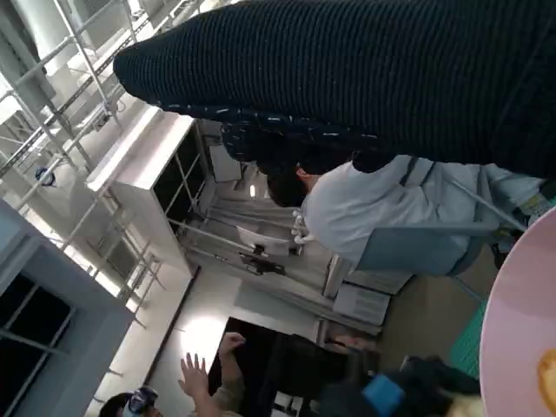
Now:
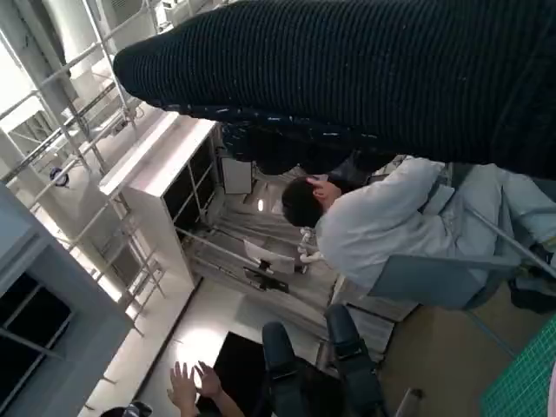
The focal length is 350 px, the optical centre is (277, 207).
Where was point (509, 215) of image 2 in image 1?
[487, 181]
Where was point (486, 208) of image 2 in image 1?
[464, 176]
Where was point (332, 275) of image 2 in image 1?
[327, 255]
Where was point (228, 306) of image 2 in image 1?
[227, 292]
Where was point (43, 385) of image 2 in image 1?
[51, 382]
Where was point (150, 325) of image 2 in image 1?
[152, 317]
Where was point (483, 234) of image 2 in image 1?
[463, 202]
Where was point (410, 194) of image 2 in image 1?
[390, 167]
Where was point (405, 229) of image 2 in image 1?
[387, 202]
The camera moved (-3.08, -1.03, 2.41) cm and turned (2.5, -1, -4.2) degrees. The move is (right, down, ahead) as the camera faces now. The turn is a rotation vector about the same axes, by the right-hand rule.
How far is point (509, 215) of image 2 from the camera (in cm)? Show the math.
Same point in image 1: (487, 181)
Lens distortion: small
With the camera's turn undone = (487, 181) rotated by (-2.5, 1, 4.2) degrees = (496, 212)
Disparity in x = 496 - 509 = -13 px
Pixels from centre = 496 - 277 = 219 px
Depth = (focal length * move right - pixels from centre * move ahead) / disparity = (350 * (-3.08) - 219 * 2.41) / (-13) = (-1078 - 527.79) / (-13) = -1605.79 / (-13) = 123.5 cm
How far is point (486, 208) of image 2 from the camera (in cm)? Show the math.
Same point in image 1: (464, 176)
Lens distortion: small
With the camera's turn undone = (464, 176) rotated by (-2.5, 1, 4.2) degrees = (473, 205)
Disparity in x = 473 - 486 = -13 px
Pixels from centre = 473 - 277 = 196 px
Depth = (focal length * move right - pixels from centre * move ahead) / disparity = (350 * (-3.08) - 196 * 2.41) / (-13) = (-1078 - 472.36) / (-13) = -1550.36 / (-13) = 119.3 cm
